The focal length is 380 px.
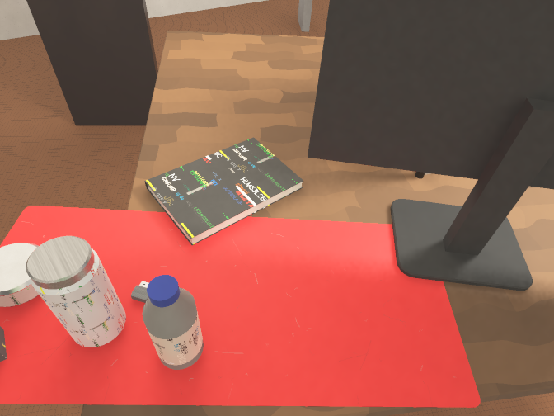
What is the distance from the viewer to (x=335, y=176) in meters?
0.738

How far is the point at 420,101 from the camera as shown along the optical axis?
454 mm

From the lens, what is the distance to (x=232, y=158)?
0.726m

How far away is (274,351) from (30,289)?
1.076 feet

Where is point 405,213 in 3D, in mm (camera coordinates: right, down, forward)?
(229, 10, 665)

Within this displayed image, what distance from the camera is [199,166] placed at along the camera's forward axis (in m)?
0.706

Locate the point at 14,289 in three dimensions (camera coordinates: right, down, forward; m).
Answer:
(-0.331, 0.103, 0.504)

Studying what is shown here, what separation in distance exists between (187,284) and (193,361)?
0.383 feet

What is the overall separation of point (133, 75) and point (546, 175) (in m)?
2.082

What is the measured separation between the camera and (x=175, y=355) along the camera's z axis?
0.444 m

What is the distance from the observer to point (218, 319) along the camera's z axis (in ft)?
1.718

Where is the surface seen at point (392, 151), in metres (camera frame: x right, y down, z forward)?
(0.159, -0.078, 0.512)

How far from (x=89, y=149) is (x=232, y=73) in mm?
1497

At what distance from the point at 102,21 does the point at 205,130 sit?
1482mm

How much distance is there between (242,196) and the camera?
0.660 meters

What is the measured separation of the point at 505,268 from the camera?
592mm

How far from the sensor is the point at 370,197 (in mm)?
703

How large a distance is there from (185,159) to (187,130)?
0.094 metres
